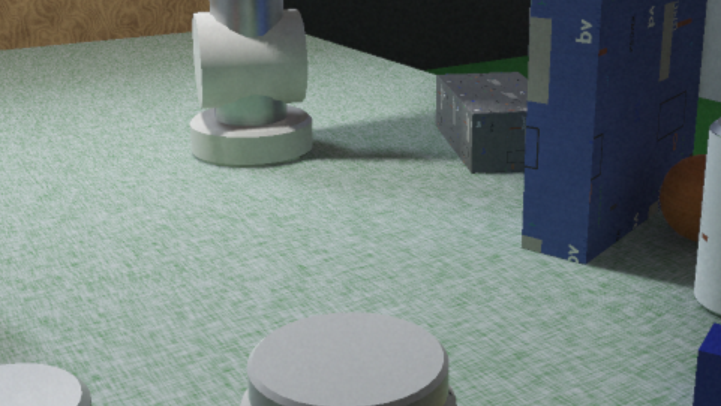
| the box at (x=484, y=119) distance from viewpoint | 86.5 cm |
| Euclidean distance point (x=627, y=265) to the box at (x=484, y=119) | 23.4 cm |
| estimated depth of point (x=42, y=324) | 60.8 cm |
